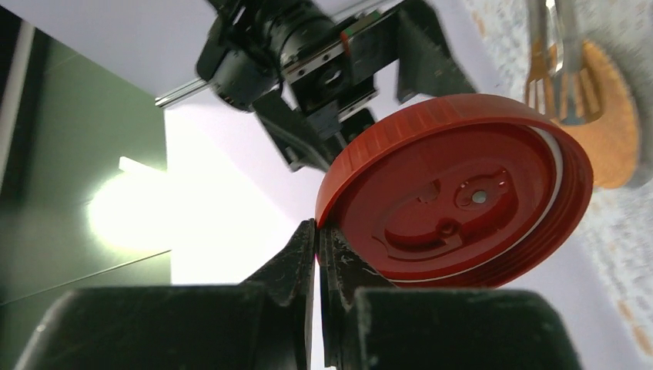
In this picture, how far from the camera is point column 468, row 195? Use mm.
Roughly 145 mm.

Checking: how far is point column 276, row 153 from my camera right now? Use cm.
Approximately 87.2 cm.

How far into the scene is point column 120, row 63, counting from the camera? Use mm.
It's 927 mm away.

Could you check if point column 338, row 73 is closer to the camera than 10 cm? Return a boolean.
False

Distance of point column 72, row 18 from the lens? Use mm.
Roughly 788 mm from the viewpoint.

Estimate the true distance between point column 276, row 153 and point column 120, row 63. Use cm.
The distance is about 52.3 cm.

